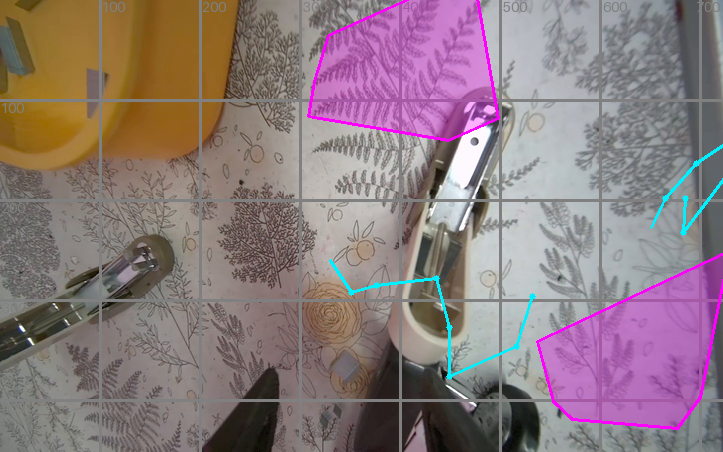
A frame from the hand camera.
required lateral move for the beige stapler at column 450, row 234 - right
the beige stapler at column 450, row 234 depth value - 4 in
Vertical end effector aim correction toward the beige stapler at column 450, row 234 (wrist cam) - up
